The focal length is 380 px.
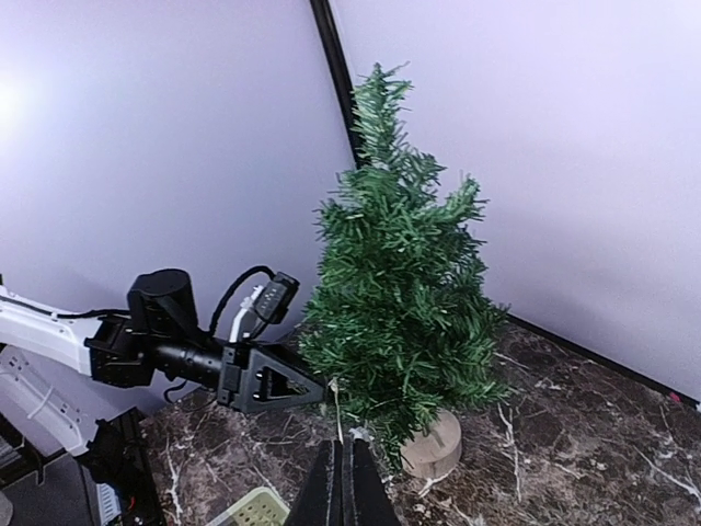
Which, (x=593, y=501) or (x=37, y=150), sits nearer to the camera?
(x=593, y=501)

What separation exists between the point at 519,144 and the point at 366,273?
398mm

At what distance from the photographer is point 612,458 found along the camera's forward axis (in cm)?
37.2

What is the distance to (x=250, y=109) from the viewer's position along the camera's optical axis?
0.693 meters

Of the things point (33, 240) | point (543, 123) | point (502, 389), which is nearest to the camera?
point (502, 389)

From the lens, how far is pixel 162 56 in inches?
22.17

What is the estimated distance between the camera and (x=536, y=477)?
15.73 inches

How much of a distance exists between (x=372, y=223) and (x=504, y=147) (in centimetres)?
38.2

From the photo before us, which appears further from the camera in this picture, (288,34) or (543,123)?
(288,34)

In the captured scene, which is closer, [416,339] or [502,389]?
[416,339]

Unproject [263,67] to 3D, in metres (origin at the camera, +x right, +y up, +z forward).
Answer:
(-0.156, 0.397, 0.679)

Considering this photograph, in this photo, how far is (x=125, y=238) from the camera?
24.60 inches

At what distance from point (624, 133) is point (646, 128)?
33 mm

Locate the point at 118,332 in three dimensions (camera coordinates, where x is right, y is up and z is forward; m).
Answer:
(-0.252, -0.078, 0.371)

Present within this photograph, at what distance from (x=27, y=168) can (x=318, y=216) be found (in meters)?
0.622

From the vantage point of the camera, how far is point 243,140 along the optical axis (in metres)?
0.706

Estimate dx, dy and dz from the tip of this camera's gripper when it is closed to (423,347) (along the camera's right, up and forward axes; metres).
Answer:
(0.065, -0.015, 0.194)

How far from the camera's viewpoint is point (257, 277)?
2.646 ft

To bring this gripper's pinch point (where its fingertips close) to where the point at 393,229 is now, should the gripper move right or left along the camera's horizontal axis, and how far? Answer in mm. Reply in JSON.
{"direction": "right", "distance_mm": 40}

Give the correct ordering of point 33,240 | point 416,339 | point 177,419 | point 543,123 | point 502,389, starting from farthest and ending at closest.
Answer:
point 177,419 → point 33,240 → point 543,123 → point 502,389 → point 416,339

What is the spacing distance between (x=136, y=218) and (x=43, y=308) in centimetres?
30.6

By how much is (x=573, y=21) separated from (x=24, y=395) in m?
0.886

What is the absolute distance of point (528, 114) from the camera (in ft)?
1.569

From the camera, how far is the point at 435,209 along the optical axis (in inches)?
10.71

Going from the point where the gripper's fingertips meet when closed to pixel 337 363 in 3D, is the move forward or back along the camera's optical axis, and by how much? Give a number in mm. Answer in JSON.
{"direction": "forward", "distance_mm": 202}

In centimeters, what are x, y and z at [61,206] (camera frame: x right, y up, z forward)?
(-49.8, 10.2, 53.8)

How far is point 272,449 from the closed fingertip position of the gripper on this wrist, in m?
0.541
